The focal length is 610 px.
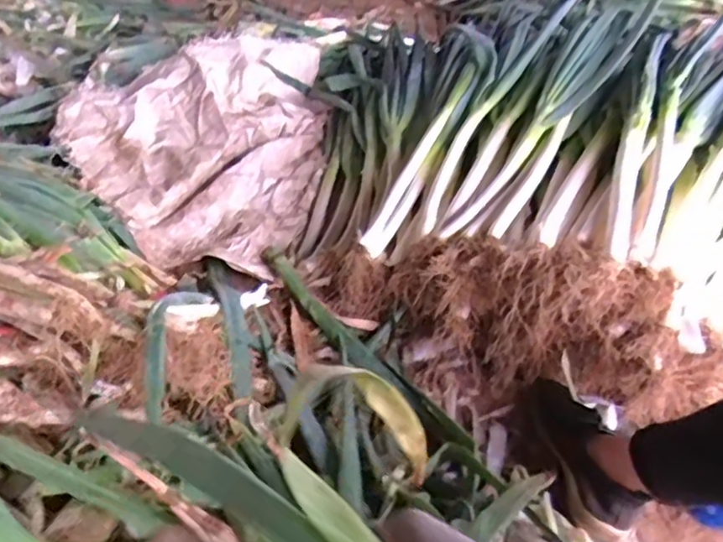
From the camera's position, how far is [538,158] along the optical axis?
1.067 m

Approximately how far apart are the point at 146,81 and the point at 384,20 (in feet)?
2.888

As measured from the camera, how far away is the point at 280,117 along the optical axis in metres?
1.415

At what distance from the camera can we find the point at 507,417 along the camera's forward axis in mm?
912

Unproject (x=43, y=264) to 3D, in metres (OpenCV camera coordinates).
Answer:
(-0.372, -0.007, 0.714)

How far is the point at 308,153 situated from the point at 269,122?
0.129m

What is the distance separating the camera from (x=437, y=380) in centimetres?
96.1

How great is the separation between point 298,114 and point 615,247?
845 millimetres

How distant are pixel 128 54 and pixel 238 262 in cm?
75.6

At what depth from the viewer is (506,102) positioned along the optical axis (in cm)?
122.3

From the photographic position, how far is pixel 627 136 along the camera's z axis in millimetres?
952

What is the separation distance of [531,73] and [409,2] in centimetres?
116.1

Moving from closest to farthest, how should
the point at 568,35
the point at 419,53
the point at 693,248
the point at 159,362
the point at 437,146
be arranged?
the point at 159,362
the point at 693,248
the point at 437,146
the point at 568,35
the point at 419,53

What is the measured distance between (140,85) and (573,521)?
1.242 metres

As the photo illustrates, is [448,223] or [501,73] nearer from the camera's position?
[448,223]

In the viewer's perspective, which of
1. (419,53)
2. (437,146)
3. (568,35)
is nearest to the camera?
(437,146)

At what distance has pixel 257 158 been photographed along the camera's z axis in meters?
1.319

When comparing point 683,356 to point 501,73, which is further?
point 501,73

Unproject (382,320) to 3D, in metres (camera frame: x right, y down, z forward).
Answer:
(0.037, 0.088, 1.075)

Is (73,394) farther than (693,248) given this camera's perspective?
No

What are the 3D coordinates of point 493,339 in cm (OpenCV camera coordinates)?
(20.2, 10.5, 93.6)

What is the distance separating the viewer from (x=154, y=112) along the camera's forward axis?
137.2cm

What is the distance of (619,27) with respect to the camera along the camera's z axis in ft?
4.046
